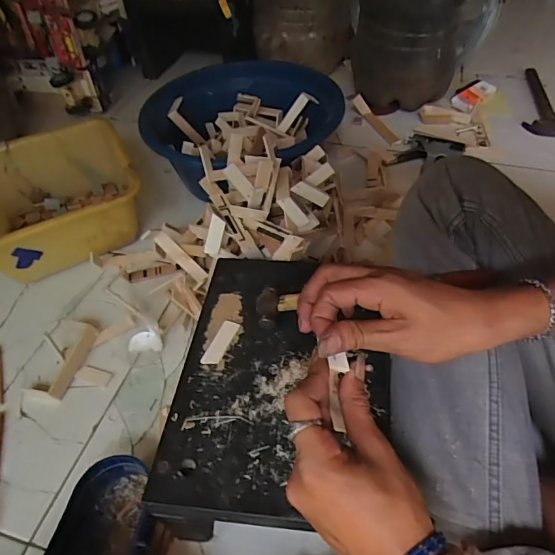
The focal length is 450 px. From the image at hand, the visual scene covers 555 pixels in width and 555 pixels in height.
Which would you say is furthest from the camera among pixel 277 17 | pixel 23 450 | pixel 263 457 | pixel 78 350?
pixel 277 17

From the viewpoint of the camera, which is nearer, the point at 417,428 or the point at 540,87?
the point at 417,428

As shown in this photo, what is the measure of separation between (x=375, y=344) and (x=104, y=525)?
369 mm

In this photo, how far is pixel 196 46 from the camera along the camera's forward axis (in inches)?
44.49

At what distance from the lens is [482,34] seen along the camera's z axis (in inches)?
42.02

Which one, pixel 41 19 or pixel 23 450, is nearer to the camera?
pixel 23 450

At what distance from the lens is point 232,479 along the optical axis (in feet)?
1.28

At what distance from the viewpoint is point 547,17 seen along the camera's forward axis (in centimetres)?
129.3

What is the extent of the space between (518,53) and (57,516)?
136.1cm

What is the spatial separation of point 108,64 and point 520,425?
1054mm

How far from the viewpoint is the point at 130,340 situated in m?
0.64

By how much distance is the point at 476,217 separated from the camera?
0.46 metres

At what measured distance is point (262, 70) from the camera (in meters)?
0.87

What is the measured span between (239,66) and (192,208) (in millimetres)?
293

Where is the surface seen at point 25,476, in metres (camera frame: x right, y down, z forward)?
(-0.287, 0.226, 0.542)

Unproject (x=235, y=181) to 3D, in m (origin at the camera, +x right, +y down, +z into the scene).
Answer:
(-0.054, -0.124, 0.581)

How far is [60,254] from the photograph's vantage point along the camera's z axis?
705mm

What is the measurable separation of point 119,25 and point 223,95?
1.265ft

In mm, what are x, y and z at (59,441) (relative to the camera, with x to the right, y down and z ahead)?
(-261, 196, 565)

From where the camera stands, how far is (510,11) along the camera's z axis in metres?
1.26

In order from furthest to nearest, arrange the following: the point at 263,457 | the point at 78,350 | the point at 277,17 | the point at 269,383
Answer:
the point at 277,17 > the point at 78,350 > the point at 269,383 > the point at 263,457

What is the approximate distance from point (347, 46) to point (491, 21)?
1.158 ft

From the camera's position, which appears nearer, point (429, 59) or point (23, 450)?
point (23, 450)
